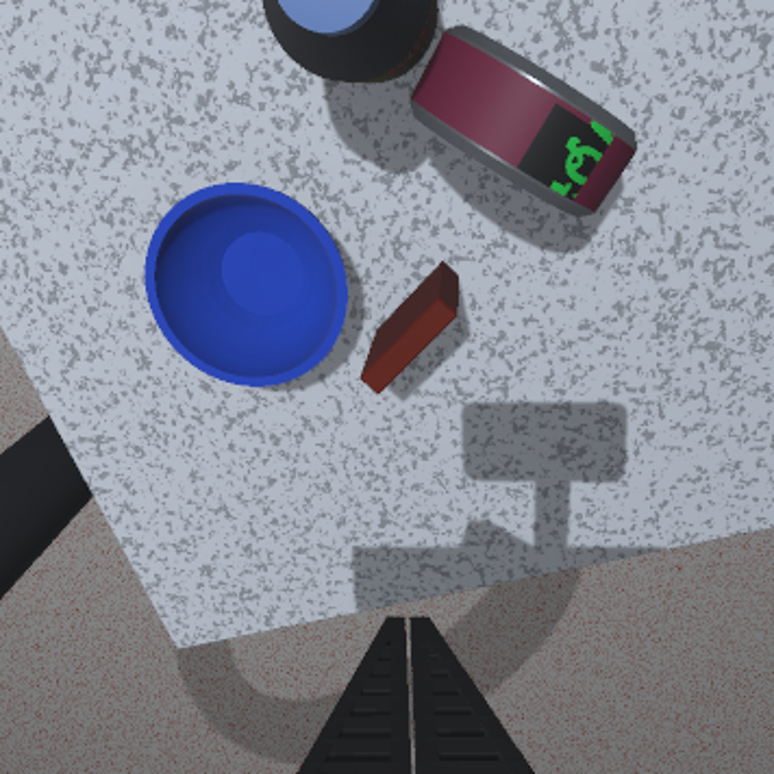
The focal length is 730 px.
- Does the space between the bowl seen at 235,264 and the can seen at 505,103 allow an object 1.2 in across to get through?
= yep
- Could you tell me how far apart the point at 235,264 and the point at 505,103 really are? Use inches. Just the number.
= 6.3
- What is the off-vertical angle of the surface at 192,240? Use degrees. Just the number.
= 37
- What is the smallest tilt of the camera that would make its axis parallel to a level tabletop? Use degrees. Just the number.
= 67
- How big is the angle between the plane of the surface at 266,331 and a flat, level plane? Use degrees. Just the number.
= 44
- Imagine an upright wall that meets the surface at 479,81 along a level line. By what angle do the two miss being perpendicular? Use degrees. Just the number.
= 33
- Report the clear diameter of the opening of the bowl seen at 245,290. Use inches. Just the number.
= 3.3
